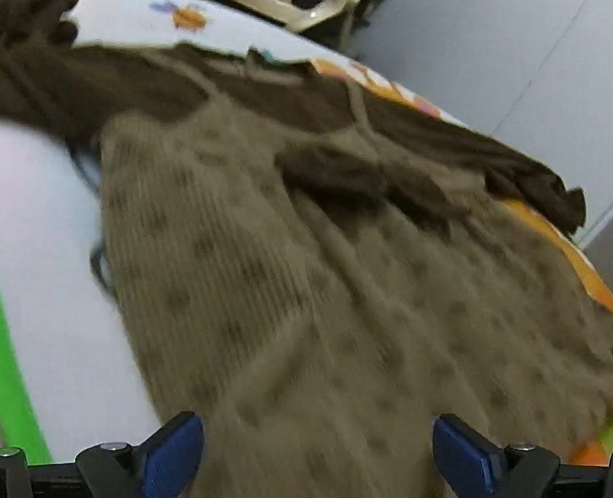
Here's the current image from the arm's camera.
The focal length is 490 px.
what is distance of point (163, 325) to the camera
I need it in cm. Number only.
15.9
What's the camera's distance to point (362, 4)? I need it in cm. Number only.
119.1
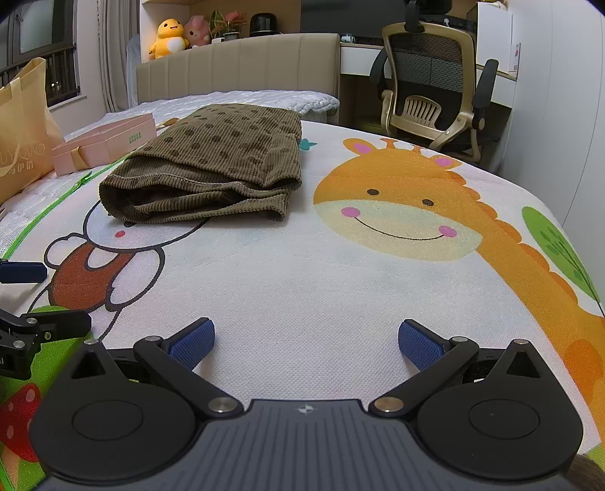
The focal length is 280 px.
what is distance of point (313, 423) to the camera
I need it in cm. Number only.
5.0
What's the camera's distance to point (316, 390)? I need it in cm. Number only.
11.9
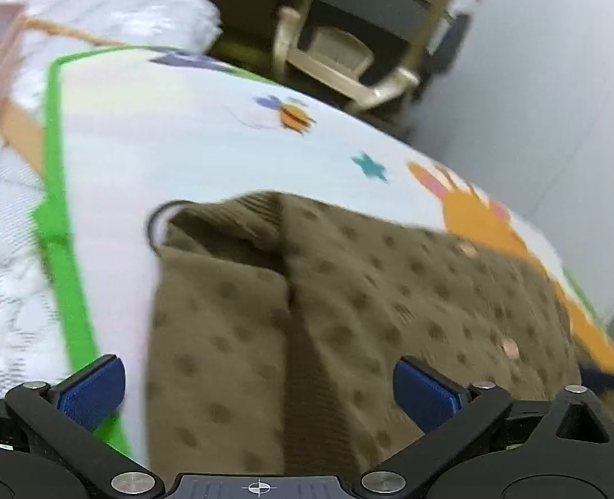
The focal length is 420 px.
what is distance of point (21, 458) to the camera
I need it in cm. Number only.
5.4
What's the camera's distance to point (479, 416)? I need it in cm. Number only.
8.3
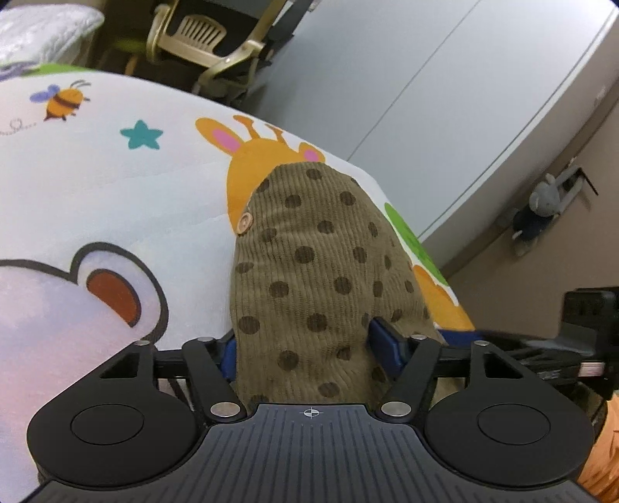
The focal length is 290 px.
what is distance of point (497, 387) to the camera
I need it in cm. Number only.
6.1
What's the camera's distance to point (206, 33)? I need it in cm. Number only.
75.3
